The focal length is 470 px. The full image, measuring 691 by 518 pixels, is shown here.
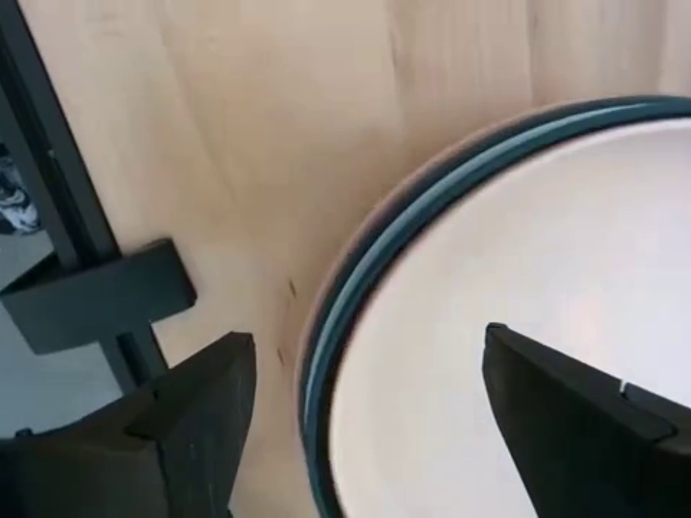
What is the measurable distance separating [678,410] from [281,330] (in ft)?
0.437

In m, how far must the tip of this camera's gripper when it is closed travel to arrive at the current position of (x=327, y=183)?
0.070

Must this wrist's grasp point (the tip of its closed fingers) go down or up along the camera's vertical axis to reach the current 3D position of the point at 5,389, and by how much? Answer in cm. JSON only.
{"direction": "down", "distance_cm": 27.4}

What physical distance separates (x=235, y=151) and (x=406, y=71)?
0.062 metres

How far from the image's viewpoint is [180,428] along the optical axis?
6.4cm

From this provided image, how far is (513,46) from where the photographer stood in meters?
0.154

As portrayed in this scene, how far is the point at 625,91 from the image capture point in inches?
6.49

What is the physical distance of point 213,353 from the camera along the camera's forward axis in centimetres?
8.8

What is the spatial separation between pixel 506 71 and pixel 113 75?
12.5 centimetres

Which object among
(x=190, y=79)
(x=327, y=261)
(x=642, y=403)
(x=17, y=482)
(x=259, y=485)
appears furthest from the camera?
(x=259, y=485)

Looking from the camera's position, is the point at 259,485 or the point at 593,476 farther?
the point at 259,485

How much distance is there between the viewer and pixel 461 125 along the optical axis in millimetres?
161

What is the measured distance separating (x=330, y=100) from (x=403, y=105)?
0.025 meters

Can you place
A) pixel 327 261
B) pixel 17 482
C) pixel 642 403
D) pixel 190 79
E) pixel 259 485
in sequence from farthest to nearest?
pixel 259 485 → pixel 327 261 → pixel 190 79 → pixel 642 403 → pixel 17 482

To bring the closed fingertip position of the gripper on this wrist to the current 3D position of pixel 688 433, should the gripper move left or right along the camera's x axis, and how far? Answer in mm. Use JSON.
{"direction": "right", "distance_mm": 35}

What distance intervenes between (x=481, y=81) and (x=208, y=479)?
14.2cm

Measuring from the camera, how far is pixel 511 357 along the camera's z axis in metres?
0.090

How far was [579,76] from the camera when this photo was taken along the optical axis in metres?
0.160

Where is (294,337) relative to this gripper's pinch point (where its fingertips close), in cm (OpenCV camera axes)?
(-2.7, 1.1, 7.1)

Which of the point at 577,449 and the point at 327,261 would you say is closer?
the point at 577,449

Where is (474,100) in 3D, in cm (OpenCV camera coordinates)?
(4.3, -5.4, 15.8)

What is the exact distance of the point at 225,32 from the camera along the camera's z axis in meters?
0.139

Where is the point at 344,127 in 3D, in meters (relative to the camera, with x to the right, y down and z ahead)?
(0.000, -0.044, 0.155)

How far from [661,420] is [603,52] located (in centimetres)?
14.0

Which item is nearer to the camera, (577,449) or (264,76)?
(577,449)

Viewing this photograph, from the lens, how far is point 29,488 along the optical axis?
3.7 centimetres

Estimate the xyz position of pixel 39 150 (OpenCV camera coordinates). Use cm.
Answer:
(-9.6, -3.4, 14.3)
